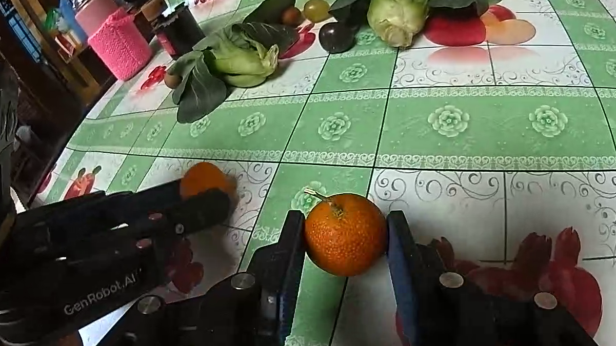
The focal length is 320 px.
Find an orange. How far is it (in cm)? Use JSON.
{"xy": [346, 230], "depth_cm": 10.2}
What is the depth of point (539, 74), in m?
0.169
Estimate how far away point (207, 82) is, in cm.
25.0
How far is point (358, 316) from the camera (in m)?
0.119
